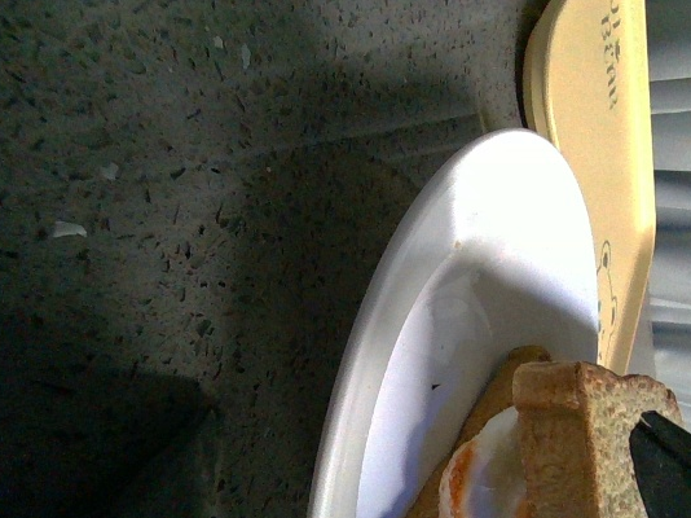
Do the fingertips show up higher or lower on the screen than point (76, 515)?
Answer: Higher.
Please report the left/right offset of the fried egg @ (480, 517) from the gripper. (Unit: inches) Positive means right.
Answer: 0.9
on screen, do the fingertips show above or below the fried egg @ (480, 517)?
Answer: Above.
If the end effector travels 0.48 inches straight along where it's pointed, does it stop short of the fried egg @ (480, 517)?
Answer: Yes.
